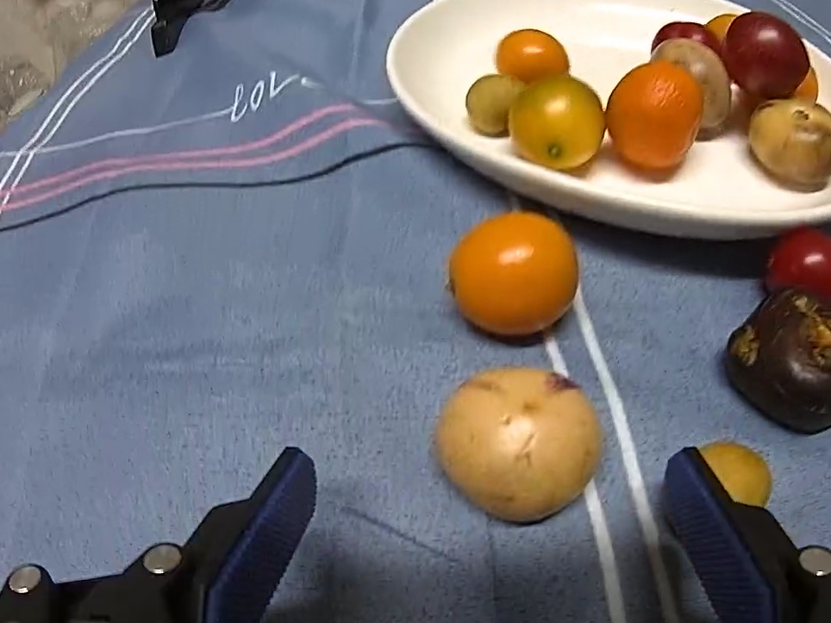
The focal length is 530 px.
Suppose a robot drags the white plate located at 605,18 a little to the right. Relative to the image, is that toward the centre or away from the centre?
away from the centre

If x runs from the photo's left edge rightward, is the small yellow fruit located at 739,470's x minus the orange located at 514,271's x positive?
yes

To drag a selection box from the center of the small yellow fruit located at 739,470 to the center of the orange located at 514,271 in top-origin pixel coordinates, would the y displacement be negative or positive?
negative

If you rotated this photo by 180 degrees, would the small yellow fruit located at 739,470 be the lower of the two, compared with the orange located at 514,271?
no

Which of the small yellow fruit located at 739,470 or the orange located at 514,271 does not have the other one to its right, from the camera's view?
the small yellow fruit

